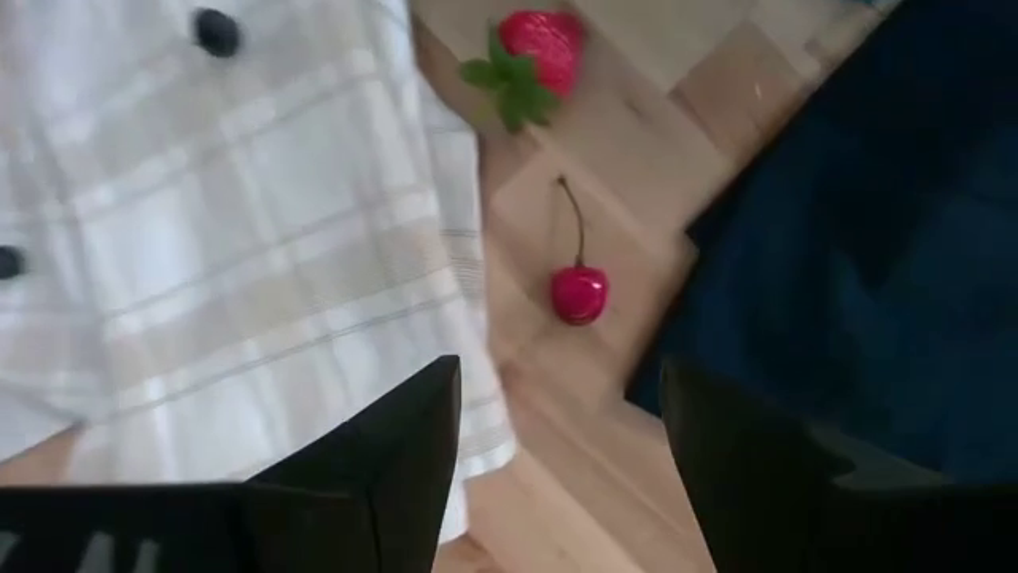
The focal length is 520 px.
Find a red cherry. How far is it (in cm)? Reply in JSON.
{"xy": [578, 280], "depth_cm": 18.2}
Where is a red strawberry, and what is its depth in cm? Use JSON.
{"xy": [543, 34], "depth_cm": 16.4}
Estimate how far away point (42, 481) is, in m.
0.248
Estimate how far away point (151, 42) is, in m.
0.187
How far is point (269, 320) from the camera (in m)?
0.201
